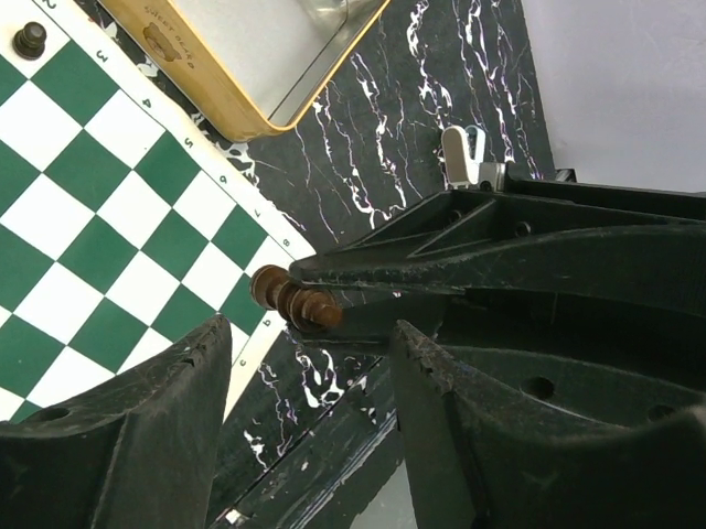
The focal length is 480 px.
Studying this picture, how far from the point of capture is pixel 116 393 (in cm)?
8.1

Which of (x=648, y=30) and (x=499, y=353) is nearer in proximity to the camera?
(x=499, y=353)

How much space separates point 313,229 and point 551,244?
0.286 m

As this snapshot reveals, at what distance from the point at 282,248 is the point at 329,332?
0.237 meters

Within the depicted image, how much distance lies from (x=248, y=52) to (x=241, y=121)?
2.88 inches

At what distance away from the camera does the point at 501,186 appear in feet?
0.630

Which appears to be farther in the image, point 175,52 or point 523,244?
point 175,52

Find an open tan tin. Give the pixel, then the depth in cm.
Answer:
(221, 105), 31.2 cm

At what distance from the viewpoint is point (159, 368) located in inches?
3.75

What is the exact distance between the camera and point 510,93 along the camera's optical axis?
632 mm

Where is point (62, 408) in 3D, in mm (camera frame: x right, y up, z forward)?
(-47, -23, 73)

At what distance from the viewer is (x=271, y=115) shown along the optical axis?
370 mm

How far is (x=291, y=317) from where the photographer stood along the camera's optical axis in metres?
0.157

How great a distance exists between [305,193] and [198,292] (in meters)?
0.126

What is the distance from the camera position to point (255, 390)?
37.7cm

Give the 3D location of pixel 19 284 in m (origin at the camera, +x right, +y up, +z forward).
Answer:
(-0.191, -0.012, 0.256)

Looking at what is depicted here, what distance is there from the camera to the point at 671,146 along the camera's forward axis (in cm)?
65.9

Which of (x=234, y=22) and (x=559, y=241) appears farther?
(x=234, y=22)
